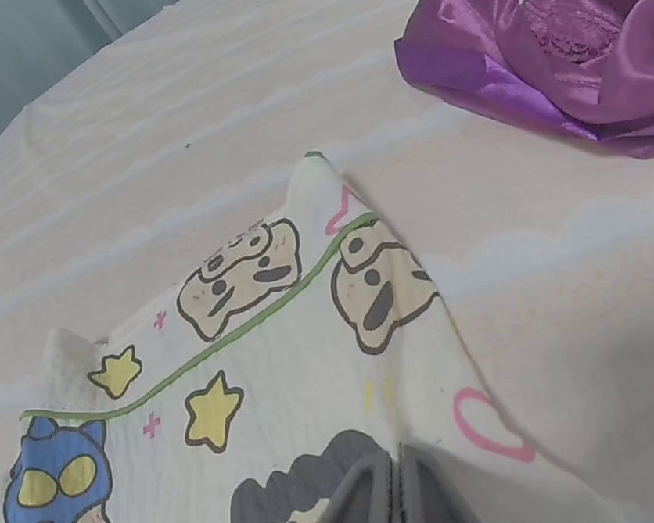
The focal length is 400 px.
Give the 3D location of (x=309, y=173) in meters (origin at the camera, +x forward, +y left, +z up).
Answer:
(0.138, 0.006, 0.030)

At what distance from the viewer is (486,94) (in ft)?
0.431

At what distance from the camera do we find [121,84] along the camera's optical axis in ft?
1.559

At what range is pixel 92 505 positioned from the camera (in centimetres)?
10.6

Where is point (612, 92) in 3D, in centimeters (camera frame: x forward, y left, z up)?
(9.4, -8.1, 4.9)

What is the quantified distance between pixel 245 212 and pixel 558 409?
14.0cm

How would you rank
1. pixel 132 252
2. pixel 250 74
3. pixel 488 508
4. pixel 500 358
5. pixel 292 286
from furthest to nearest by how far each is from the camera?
pixel 250 74
pixel 132 252
pixel 292 286
pixel 500 358
pixel 488 508

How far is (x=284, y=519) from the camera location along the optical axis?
0.085 meters

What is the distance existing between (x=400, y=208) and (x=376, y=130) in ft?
0.167

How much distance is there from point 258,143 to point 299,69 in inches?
2.97

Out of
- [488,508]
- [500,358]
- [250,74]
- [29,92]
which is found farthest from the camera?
[29,92]

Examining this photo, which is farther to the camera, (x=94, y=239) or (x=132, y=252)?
(x=94, y=239)

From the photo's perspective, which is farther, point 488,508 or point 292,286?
point 292,286

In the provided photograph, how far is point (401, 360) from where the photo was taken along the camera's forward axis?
9.4cm

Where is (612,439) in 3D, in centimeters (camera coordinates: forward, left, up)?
(6.9, -6.0, -3.9)

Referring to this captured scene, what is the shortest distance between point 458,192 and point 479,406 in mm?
73

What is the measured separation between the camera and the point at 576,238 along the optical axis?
99mm

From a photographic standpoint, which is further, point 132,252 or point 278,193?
point 132,252

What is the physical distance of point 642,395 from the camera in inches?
2.79

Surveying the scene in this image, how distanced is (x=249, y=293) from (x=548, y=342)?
94 mm

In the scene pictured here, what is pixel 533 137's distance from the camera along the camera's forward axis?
0.417ft

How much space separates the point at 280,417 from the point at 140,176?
20.9 centimetres

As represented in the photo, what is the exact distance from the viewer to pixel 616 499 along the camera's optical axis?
0.062m
